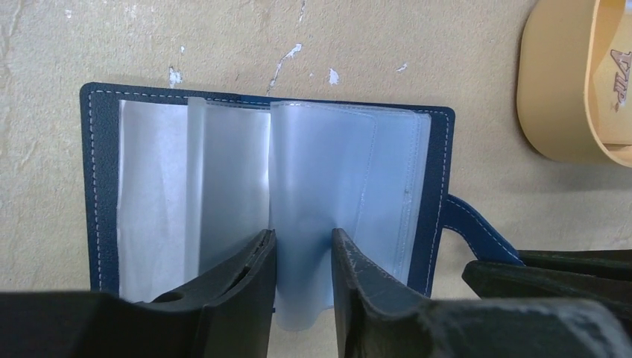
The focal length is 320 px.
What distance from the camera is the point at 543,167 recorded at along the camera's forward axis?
191 millimetres

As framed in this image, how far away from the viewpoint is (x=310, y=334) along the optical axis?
0.546ft

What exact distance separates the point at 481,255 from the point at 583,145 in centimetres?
7.0

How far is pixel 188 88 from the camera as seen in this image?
0.14 metres

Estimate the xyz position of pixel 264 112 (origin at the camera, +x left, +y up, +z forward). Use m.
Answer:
(0.023, 0.029, 0.134)

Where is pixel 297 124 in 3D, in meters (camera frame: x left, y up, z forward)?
(0.009, 0.023, 0.131)

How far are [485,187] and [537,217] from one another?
4.5 centimetres

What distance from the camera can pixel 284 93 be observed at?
148 mm

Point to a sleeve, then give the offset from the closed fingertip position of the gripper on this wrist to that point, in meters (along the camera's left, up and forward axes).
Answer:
(321, 165), offset (-0.008, 0.032, -0.010)

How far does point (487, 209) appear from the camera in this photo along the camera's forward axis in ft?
0.61

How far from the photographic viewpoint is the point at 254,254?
106mm

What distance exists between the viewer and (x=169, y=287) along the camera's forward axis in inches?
5.46

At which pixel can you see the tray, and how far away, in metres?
(556, 98), 0.150 metres

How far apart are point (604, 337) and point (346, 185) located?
11.6 centimetres

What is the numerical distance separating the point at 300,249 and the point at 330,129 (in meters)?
0.05

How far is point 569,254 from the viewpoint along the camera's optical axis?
12.7cm

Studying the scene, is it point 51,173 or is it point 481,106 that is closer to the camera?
point 51,173

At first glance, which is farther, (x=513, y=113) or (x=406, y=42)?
(x=513, y=113)

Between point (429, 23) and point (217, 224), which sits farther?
point (429, 23)

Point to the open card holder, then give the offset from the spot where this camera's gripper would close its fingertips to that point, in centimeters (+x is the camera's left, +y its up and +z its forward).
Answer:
[224,186], offset (3.2, 2.3, -1.4)
